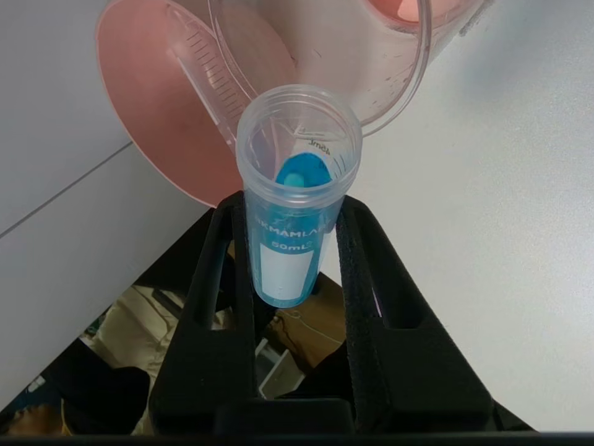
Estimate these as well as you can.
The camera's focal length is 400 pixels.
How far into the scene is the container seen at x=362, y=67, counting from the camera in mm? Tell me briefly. 247 mm from the camera.
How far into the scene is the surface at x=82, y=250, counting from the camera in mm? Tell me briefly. 491 mm from the camera.
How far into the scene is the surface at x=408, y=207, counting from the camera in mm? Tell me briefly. 300 mm from the camera.
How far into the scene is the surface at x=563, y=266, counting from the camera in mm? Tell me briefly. 262 mm from the camera.
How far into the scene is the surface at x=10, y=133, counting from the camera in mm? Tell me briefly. 295 mm from the camera.
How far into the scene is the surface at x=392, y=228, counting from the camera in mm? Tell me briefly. 324 mm from the camera.
